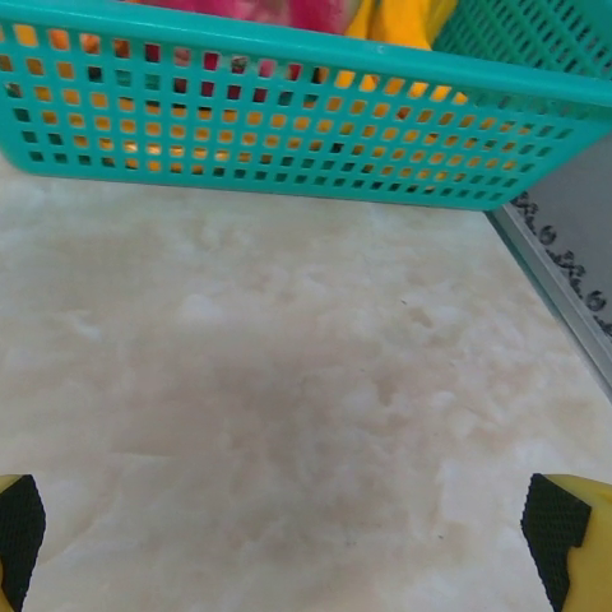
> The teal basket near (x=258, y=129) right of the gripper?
No
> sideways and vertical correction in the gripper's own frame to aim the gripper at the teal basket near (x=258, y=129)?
Left by 0.4 inches, up by 1.9 inches
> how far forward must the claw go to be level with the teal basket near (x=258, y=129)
About 6.6 inches
